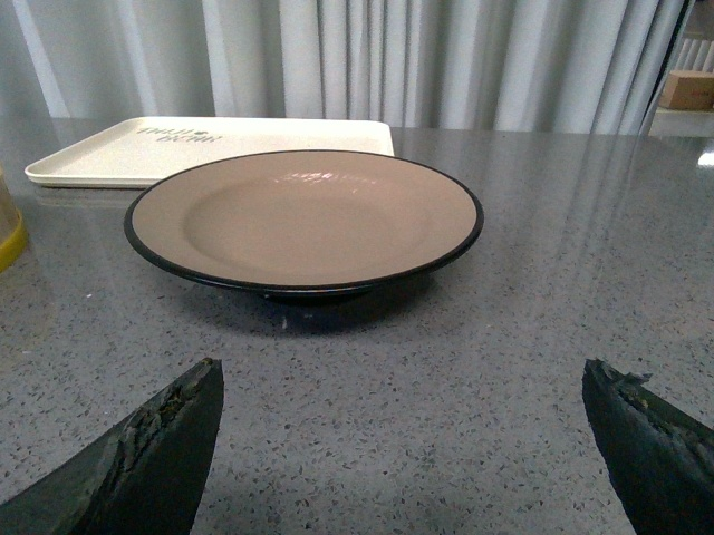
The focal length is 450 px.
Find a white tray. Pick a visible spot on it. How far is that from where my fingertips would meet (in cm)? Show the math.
Where the fingertips would meet: pixel (392, 372), depth ≈ 10.0 cm
White tray: pixel (169, 145), depth ≈ 57.6 cm
Ahead = object depth - fingertip depth = 57.6 - 10.0 = 47.6 cm
Right of the fingertips ≈ -25.3 cm
Down from the fingertips ≈ -18.9 cm
Straight-line distance = √(ahead² + right² + down²) = √(47.6² + (-25.3)² + (-18.9)²) = 57.1 cm
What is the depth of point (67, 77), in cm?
68.7
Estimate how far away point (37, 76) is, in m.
0.691
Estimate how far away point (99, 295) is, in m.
0.283
